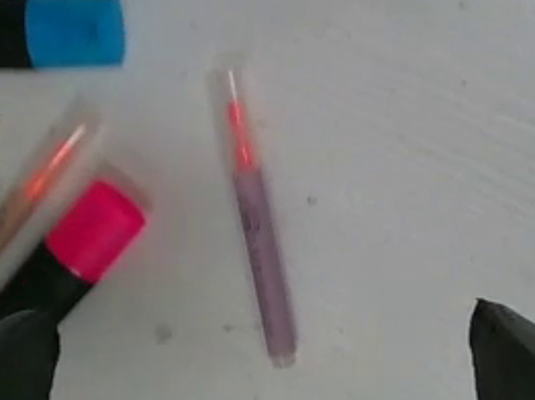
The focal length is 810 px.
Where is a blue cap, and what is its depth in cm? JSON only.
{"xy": [74, 31], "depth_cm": 28.7}
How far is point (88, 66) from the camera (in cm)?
29.7
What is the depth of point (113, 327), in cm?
33.3
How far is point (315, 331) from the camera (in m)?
0.326
